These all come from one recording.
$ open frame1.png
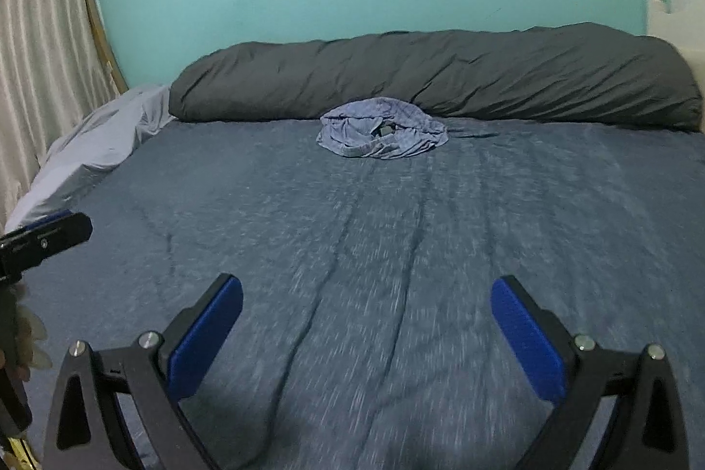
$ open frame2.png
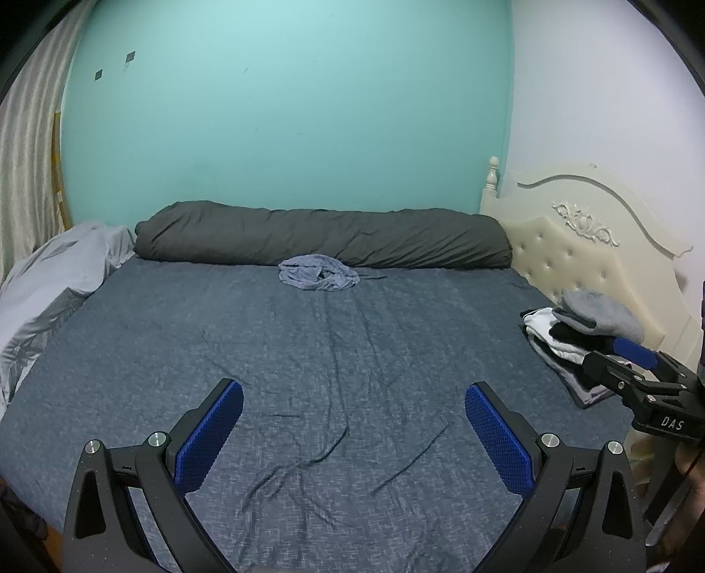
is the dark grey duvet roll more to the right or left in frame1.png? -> right
